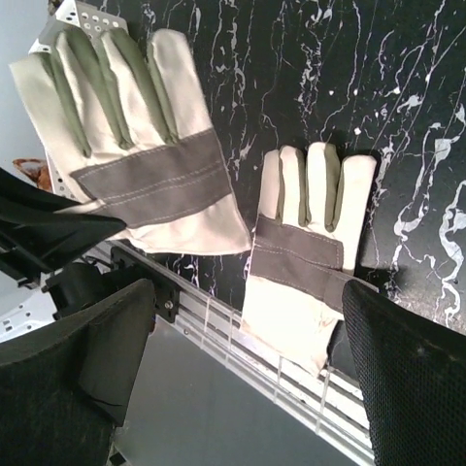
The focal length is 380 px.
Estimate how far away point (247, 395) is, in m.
0.535
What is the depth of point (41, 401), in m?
0.068
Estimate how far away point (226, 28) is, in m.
0.453
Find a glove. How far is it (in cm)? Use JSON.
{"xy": [123, 126], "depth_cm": 30.3}
